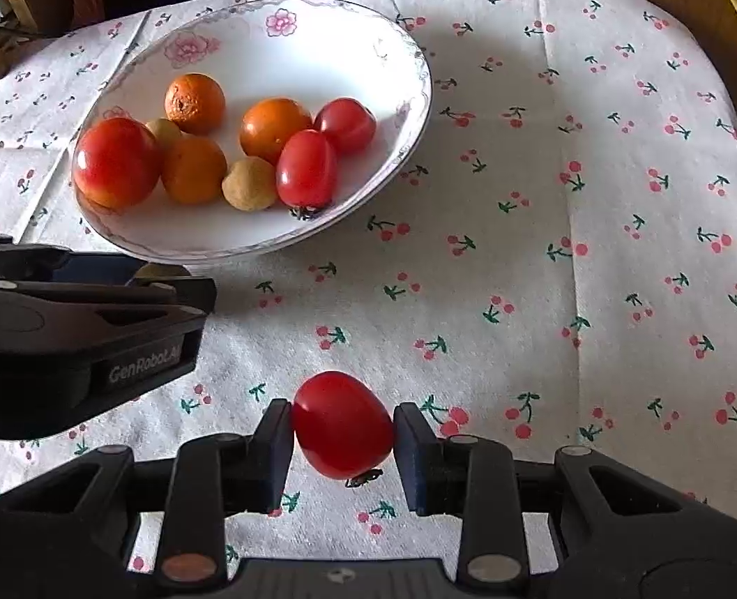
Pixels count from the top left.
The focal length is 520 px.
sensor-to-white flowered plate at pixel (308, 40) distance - 0.274 metres.
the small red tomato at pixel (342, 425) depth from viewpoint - 0.134 metres.
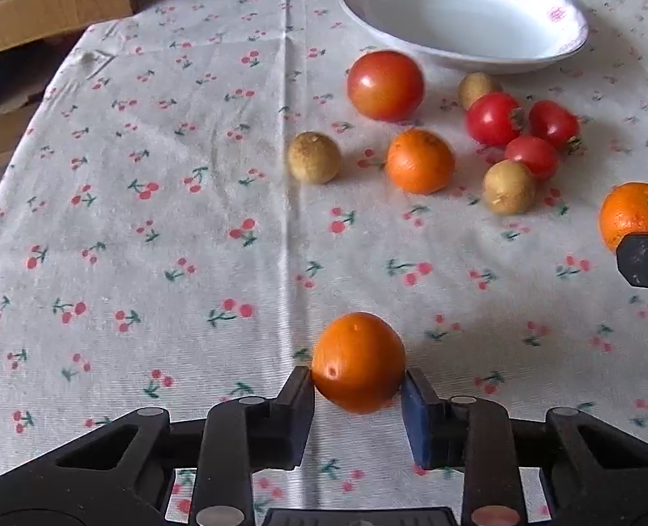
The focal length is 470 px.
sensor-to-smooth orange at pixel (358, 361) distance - 0.137 metres.
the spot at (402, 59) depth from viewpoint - 0.237 metres.
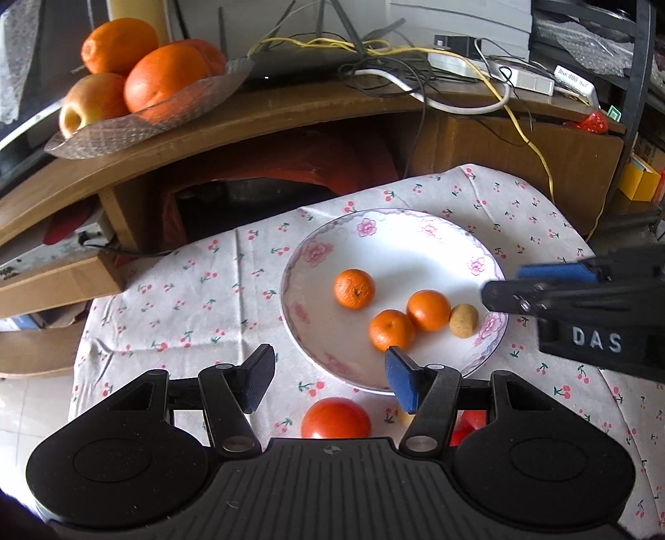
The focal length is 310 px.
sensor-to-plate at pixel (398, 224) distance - 0.297 metres.
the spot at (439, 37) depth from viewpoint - 0.442 metres.
